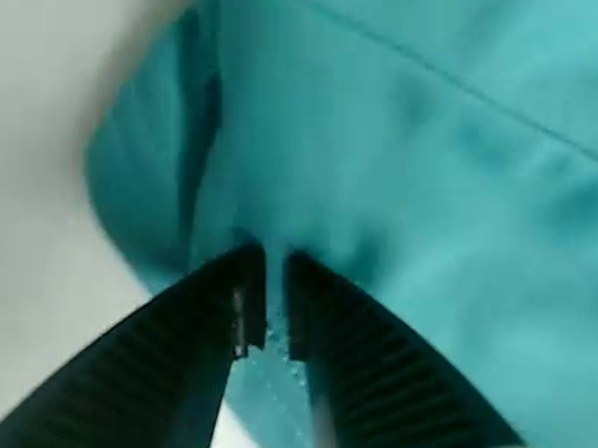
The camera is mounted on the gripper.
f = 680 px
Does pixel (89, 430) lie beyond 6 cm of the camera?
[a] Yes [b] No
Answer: a
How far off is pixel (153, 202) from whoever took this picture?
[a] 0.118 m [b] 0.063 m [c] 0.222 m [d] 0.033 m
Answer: a
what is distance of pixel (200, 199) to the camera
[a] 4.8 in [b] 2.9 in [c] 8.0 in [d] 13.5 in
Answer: a
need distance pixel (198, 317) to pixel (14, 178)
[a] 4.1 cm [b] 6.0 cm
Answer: a
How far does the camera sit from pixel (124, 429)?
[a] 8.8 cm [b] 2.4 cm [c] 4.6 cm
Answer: a
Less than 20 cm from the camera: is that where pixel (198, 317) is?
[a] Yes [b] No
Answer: a
